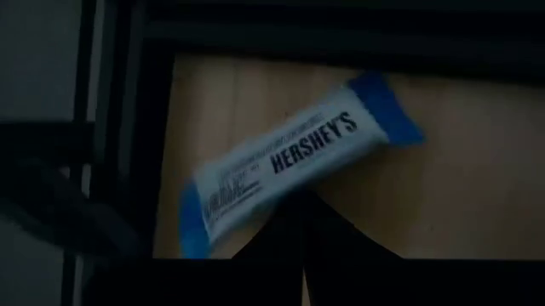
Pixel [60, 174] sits 10.3 centimeters from the camera.
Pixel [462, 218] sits 9.5 centimeters from the camera.
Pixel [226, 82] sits 11.1 centimeters from the camera.
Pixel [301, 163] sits 9.7 centimeters from the camera.
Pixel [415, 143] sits 9.3 centimeters from the camera.
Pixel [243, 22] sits 9.1 centimeters from the camera.
